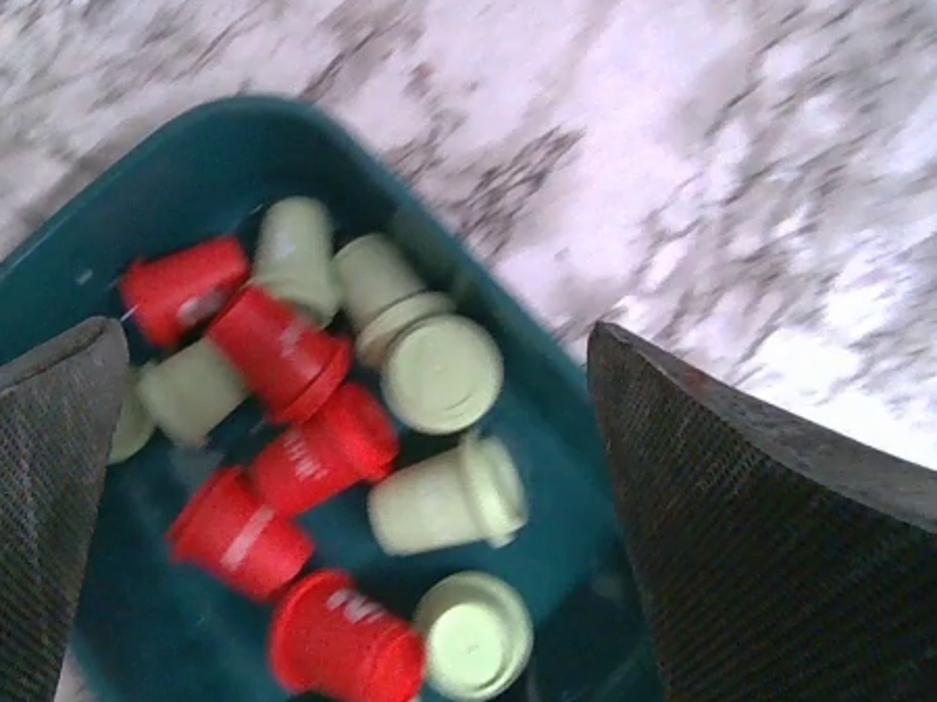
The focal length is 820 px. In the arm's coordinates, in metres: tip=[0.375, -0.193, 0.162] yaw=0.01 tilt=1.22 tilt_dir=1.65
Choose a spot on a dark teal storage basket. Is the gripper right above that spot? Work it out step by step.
Dark teal storage basket: at (169, 644)
Going straight down, the gripper lands at: (409, 415)
Error right in the picture ≈ -0.083 m
Error up in the picture ≈ -0.070 m
Picture right, in the arm's axes = (cos(yaw), sin(yaw)) = (cos(0.01), sin(0.01)) = (1.000, 0.010)
Picture up, in the arm's axes = (-sin(yaw), cos(yaw)) = (-0.010, 1.000)
Move = error right · picture right + error up · picture up = -0.083 · (1.000, 0.010) + (-0.070) · (-0.010, 1.000) = (-0.082, -0.071) m
New position = tip + move = (0.375, -0.193) + (-0.082, -0.071) = (0.293, -0.264) m
Distance to move = √((-0.082)² + (-0.071)²) = 0.108 m
Lined up (within 0.02 m)? 0.108 ≥ 0.02, so no
